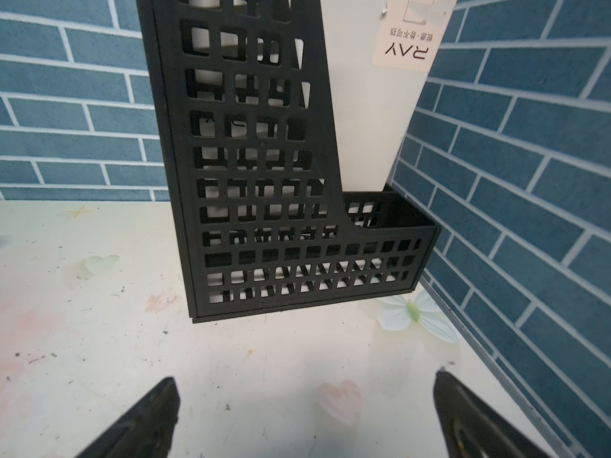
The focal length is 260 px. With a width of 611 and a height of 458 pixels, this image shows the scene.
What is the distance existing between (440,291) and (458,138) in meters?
0.206

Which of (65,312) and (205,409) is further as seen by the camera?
(65,312)

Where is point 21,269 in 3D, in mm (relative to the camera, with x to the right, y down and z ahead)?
(-319, 42, 280)

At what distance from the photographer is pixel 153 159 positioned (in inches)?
16.19

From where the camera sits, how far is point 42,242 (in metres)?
0.320

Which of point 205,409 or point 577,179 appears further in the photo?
point 577,179

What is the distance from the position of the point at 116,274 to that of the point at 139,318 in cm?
7.7

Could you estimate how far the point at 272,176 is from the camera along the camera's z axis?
20.6 centimetres

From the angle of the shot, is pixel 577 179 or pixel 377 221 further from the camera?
pixel 377 221

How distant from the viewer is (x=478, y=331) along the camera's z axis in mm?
327

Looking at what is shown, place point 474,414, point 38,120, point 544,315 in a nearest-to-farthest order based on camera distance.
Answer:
1. point 474,414
2. point 544,315
3. point 38,120

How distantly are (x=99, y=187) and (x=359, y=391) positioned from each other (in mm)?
479

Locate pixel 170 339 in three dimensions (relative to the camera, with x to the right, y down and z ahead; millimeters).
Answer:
(-127, 96, 234)

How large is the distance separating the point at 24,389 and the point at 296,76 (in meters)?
0.292

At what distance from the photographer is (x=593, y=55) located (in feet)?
0.749

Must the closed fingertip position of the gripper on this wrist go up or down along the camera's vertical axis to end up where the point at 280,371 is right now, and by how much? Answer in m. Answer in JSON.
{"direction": "down", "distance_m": 0.064}

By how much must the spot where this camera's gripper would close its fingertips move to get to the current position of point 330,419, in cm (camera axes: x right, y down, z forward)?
(2.1, 8.6, 10.5)

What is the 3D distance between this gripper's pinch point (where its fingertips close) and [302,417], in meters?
0.133

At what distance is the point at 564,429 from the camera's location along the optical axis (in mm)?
242

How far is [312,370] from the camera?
22.9cm

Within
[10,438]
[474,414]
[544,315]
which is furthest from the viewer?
[544,315]

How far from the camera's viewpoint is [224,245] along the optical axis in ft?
0.725

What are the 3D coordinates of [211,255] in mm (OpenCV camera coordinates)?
(-86, 23, 233)

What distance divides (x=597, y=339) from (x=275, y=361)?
0.279 m

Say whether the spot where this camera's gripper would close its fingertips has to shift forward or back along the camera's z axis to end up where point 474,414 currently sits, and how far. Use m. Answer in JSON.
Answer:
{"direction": "back", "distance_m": 0.021}

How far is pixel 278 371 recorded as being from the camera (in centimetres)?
22.4

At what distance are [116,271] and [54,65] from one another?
27.8cm
